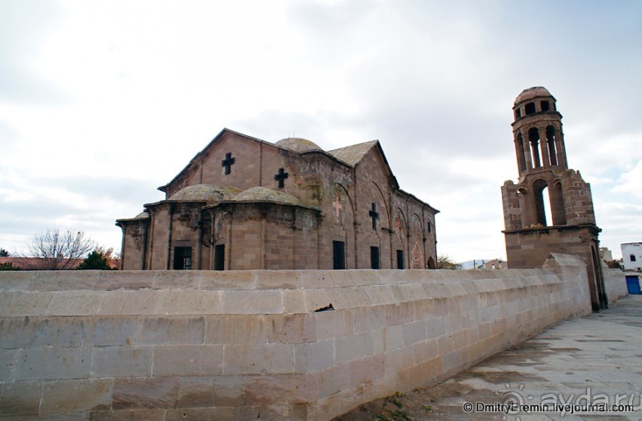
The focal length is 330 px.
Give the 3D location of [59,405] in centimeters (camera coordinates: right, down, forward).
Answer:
(-282, 211, 357)

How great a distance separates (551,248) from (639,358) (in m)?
10.8

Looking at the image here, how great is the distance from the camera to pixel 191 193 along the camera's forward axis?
16.2 m

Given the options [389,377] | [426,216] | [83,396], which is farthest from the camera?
[426,216]

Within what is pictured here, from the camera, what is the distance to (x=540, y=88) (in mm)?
19414

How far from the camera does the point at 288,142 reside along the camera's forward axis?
66.1 ft

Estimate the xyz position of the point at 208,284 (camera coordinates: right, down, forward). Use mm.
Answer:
(-1371, 906, 4039)

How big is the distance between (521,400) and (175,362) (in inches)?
183

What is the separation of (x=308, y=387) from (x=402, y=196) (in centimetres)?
2512

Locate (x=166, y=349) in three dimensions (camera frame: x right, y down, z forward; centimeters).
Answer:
(-172, 155, 369)

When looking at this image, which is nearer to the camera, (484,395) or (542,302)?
(484,395)

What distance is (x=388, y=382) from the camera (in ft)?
15.2

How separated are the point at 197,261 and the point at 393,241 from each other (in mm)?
14318

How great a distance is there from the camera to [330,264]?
16.3 m

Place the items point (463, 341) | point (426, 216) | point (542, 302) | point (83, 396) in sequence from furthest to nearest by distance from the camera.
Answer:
1. point (426, 216)
2. point (542, 302)
3. point (463, 341)
4. point (83, 396)

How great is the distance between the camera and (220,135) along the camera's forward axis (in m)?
19.9

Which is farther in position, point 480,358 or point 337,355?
point 480,358

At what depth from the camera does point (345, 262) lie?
17.7 metres

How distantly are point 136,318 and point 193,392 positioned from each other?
3.45ft

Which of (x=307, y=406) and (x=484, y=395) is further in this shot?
(x=484, y=395)

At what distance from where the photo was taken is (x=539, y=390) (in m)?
5.02

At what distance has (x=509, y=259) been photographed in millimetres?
16948

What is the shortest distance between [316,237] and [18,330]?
1249 centimetres
